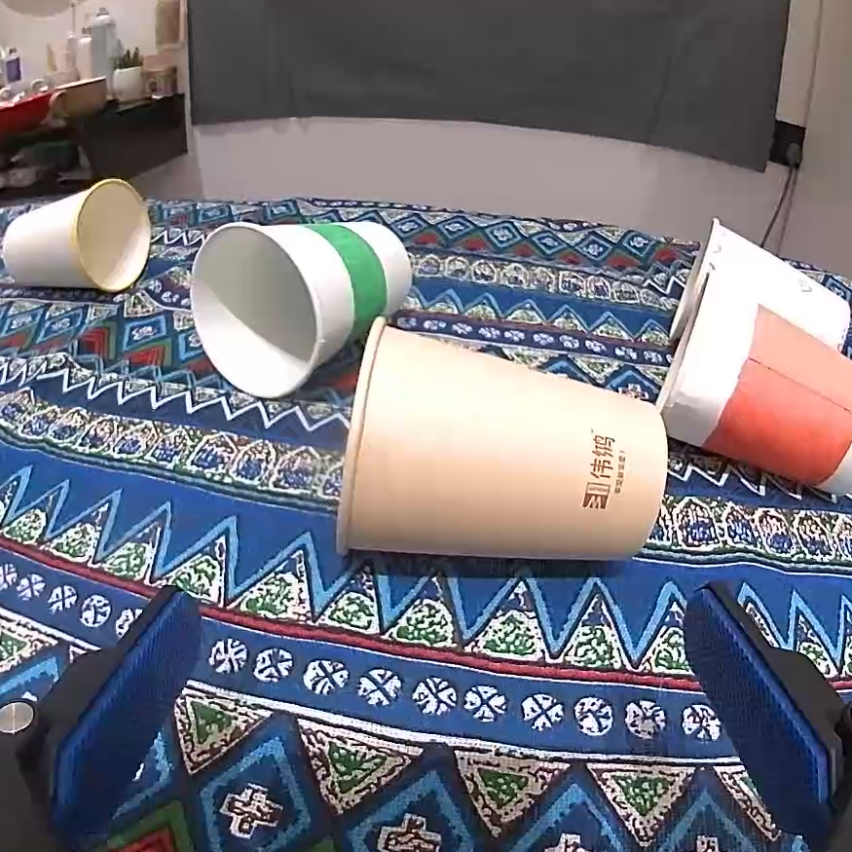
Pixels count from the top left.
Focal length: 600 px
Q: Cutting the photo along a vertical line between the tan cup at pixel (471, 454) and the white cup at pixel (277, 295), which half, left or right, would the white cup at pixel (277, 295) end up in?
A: left
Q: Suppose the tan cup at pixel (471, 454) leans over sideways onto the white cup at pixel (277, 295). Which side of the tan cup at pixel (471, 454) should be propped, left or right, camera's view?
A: left
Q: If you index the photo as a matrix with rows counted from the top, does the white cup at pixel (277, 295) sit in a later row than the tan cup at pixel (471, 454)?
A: no
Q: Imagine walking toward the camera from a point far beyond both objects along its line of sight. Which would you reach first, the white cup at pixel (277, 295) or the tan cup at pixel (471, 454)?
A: the white cup
